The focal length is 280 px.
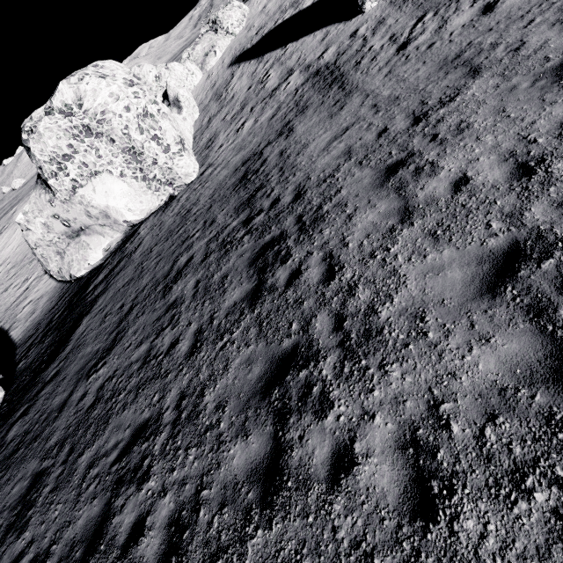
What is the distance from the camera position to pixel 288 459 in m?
4.36

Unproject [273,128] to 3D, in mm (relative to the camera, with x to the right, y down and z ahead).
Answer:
(-451, -8239, 15195)

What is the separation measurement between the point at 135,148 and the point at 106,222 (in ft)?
15.3

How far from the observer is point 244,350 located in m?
6.38

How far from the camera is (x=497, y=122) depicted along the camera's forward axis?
21.3 feet

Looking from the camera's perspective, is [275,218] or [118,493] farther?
[275,218]

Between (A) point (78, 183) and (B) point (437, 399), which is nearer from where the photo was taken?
(B) point (437, 399)

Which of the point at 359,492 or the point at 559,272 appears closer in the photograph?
the point at 359,492

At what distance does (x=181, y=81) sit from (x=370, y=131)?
30.3 m

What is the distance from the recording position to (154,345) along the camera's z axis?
28.7ft

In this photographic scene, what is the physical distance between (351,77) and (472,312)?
1377cm

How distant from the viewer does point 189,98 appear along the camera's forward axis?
2578 centimetres

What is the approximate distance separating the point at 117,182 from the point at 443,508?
1821cm

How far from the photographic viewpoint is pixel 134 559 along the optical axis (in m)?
4.74

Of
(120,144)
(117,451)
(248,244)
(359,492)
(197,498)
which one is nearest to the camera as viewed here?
(359,492)

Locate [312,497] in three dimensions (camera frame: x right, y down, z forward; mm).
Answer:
(430, 2976, 3879)

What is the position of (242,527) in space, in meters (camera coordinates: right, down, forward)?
(-0.57, 3.60, 4.12)

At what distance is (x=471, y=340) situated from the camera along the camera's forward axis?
402cm

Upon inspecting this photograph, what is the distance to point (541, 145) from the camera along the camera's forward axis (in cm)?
545

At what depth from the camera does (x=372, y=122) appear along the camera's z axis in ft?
32.1

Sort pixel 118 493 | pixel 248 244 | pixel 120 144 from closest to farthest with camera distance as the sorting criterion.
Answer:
1. pixel 118 493
2. pixel 248 244
3. pixel 120 144

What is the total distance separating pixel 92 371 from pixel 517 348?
11.9 metres

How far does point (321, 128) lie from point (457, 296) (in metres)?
9.98
